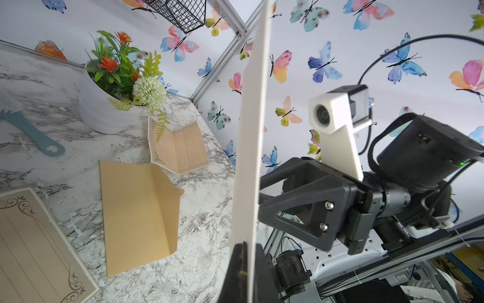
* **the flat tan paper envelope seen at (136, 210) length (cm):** 22
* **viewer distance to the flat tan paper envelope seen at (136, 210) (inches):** 15
